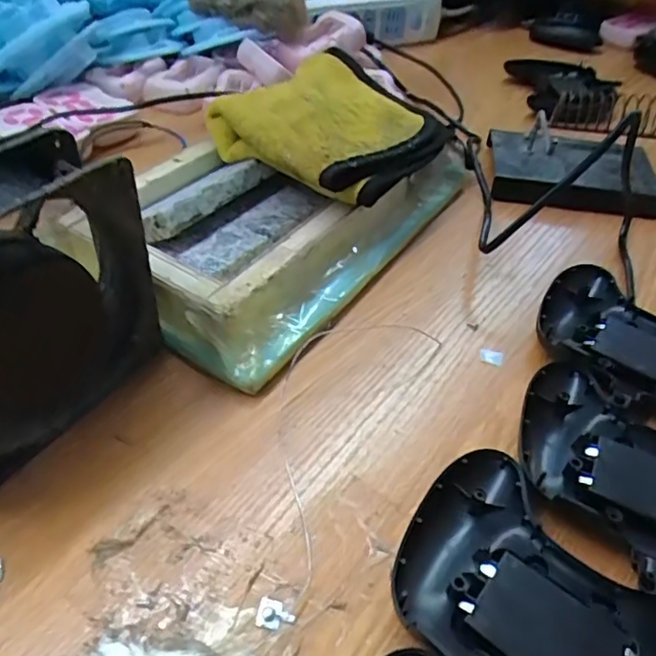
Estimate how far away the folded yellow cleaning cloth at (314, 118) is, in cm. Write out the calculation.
Edge pixels: (217, 98), (368, 207)
Physical span ≈ 13.2 cm
Span in pixels = √((368 − 217)² + (207 − 98)²) = 186 px
Focal length ≈ 570 px
Distance = focal length × physical span / span in pixels = 570 × 13.2 / 186 = 40.5 cm
